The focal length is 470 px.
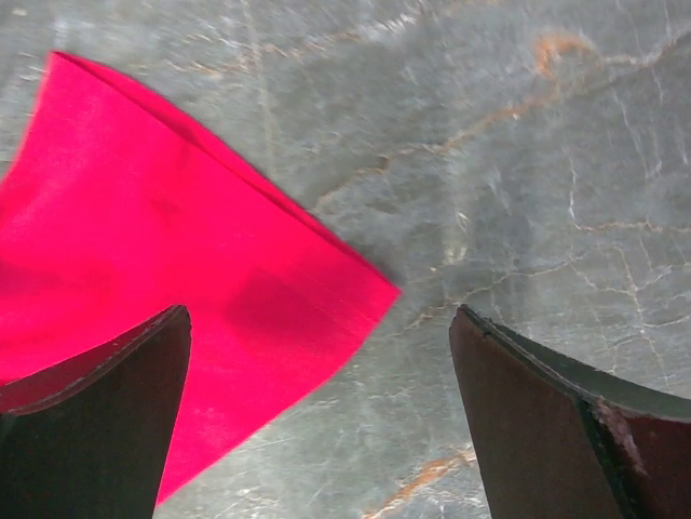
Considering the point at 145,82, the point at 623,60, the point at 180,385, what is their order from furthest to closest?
the point at 145,82 → the point at 623,60 → the point at 180,385

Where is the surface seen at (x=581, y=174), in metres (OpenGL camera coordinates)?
(0.083, 0.030, -0.167)

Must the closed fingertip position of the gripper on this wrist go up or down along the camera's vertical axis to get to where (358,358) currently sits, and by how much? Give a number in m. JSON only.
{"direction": "down", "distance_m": 0.022}

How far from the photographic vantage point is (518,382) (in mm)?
99

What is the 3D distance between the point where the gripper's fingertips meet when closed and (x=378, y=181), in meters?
0.057

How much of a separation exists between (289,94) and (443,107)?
0.187ft

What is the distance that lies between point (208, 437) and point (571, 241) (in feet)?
0.527

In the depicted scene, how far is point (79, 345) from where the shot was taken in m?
0.180

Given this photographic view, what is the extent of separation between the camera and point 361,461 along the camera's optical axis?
18.9 centimetres

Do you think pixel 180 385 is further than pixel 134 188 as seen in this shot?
No

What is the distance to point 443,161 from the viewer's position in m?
0.172

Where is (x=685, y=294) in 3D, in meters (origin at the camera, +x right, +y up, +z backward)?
(0.119, -0.012, -0.168)

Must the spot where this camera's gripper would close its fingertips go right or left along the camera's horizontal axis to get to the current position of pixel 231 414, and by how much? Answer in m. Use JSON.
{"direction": "left", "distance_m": 0.038}

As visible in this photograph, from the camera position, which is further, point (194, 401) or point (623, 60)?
point (194, 401)

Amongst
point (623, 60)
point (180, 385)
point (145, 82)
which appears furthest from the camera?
point (145, 82)

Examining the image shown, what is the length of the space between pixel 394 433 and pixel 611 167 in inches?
4.97

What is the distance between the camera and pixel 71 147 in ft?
0.608

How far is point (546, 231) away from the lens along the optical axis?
17.1 centimetres

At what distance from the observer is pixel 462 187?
0.172m

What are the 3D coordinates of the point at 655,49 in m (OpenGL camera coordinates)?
(0.104, 0.071, -0.160)

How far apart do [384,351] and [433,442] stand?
0.041 m

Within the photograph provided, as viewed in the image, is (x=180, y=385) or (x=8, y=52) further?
(x=8, y=52)

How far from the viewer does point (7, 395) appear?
0.076 metres

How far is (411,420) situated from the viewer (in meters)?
0.184

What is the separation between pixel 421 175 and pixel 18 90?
171 mm

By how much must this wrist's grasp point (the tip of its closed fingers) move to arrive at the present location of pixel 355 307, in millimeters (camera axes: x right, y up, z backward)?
(12, -1, -28)

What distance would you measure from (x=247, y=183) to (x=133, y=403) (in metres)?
0.100
